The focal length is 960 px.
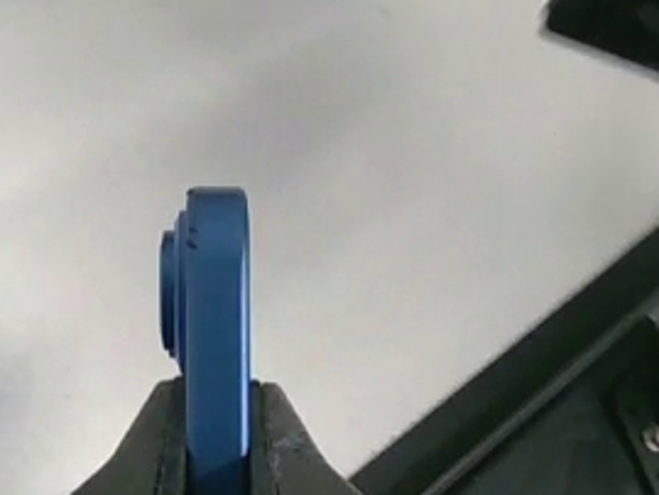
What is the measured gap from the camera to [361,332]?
1.394 feet

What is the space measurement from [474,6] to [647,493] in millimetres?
263

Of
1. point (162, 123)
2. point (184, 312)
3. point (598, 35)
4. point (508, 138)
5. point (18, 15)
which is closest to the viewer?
point (184, 312)

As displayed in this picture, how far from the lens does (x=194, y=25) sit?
394 millimetres

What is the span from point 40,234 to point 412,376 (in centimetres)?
18.2

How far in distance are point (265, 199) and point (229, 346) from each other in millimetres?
288

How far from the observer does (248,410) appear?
0.126 m

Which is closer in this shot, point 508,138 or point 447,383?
point 447,383

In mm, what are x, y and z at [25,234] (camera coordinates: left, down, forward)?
(109, -5, 339)

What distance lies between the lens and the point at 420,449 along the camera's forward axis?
17.22 inches

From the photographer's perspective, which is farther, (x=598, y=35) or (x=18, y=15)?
(x=18, y=15)

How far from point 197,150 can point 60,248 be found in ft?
0.234

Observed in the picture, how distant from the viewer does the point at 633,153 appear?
561 millimetres

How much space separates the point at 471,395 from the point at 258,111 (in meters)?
0.167

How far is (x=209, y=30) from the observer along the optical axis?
0.398m

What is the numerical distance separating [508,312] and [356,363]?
0.098 m

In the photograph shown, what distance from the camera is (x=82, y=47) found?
0.362m

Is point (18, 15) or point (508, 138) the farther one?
point (508, 138)

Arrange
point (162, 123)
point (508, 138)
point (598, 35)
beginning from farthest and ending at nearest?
point (508, 138) → point (162, 123) → point (598, 35)

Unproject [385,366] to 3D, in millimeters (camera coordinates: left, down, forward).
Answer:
(-23, 53, 430)

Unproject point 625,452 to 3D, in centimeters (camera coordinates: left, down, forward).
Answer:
(-14.9, 10.5, 51.0)

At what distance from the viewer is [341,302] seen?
0.420 m

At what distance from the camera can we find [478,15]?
499mm
